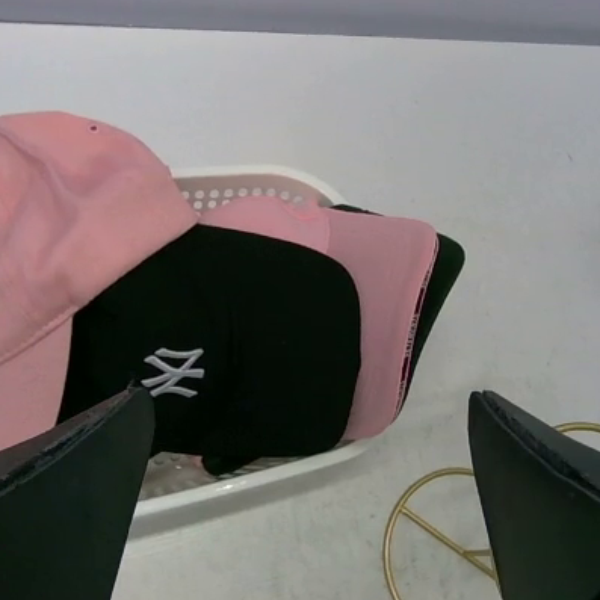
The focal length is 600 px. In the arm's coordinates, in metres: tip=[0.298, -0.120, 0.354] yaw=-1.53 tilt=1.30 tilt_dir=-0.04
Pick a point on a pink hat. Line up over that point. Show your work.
Pink hat: pixel (52, 201)
Spot straight below the gripper: (203, 524)
Offset right in the image: about -0.112 m
Offset up in the image: about 0.150 m
Image right, in the arm's axes = (cos(yaw), sin(yaw)) = (cos(-1.53), sin(-1.53)) = (0.041, -0.999)
Image up, in the arm's axes = (-sin(yaw), cos(yaw)) = (0.999, 0.041)
Move = offset right * image right + offset up * image up = -0.112 * (0.041, -0.999) + 0.150 * (0.999, 0.041) = (0.145, 0.118) m
Target = tip + move = (0.298, -0.120) + (0.145, 0.118) = (0.443, -0.002) m
Distance to move = sqrt(0.145^2 + 0.118^2) = 0.187 m
Lined up before the move (within 0.02 m)? 0.187 >= 0.02, so no
